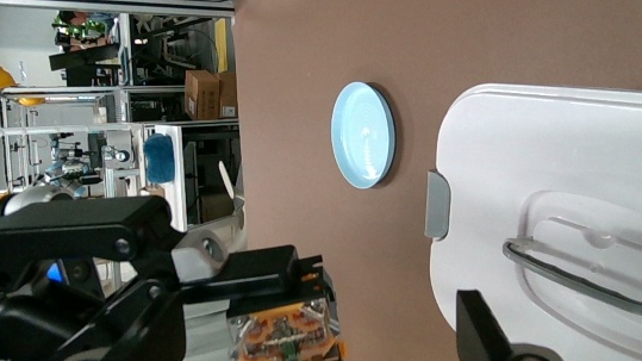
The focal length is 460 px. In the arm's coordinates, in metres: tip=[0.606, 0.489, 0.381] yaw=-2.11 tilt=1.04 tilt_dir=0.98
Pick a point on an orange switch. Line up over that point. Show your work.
Orange switch: at (282, 338)
Spot straight below the gripper: (320, 299)
Offset right in the image ~ -0.001 m
Offset up in the image ~ -0.011 m
Image right, in the arm's axes = (cos(yaw), sin(yaw)) = (cos(-2.11), sin(-2.11)) = (-0.513, -0.858)
Image up, in the arm's axes = (-sin(yaw), cos(yaw)) = (0.858, -0.513)
Move = offset right * image right + offset up * image up = -0.001 * (-0.513, -0.858) + (-0.011) * (0.858, -0.513) = (-0.009, 0.007) m
Goal = tip + move = (0.606, 0.489) + (-0.009, 0.007) = (0.597, 0.496) m
Distance to move = sqrt((-0.009)**2 + 0.007**2) = 0.011 m
Lined up before moving (within 0.02 m)? 0.011 < 0.02, so yes
